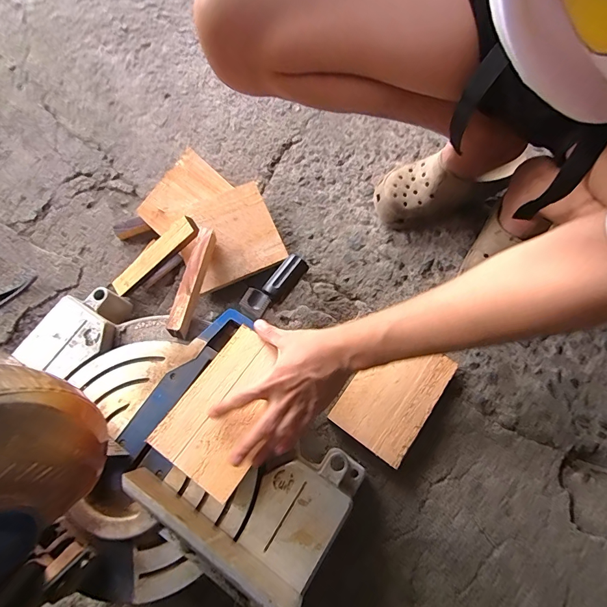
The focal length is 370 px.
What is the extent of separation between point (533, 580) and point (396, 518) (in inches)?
7.04

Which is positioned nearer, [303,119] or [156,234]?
[156,234]

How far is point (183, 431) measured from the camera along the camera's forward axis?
42.8 cm

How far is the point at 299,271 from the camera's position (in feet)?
1.796

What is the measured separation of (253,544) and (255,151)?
63.5 cm

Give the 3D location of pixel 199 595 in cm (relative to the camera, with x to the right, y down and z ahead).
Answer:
(-13.3, 37.5, 47.6)

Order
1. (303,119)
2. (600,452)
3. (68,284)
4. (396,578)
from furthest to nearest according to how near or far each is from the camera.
(303,119)
(68,284)
(600,452)
(396,578)

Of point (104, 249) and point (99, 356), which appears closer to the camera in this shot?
point (99, 356)

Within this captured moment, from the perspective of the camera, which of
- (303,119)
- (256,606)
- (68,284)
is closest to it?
(256,606)

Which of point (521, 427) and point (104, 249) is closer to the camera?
point (521, 427)

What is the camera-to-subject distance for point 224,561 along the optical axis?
0.363 m

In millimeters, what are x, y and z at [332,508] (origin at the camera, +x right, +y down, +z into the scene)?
(33, 232, 419)

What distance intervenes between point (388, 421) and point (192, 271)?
0.347 m

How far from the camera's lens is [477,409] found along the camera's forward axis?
1.761ft

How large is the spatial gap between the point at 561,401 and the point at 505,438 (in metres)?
0.101

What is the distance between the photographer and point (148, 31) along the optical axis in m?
0.849

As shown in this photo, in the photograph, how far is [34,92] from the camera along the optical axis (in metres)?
0.798

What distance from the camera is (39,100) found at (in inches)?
30.96

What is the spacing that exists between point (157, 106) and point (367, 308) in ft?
1.968

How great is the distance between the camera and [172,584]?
403mm

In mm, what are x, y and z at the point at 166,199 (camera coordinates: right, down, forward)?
(-230, -174, 624)

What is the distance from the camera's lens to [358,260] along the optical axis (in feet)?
2.040

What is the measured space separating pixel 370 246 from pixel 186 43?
0.645 m
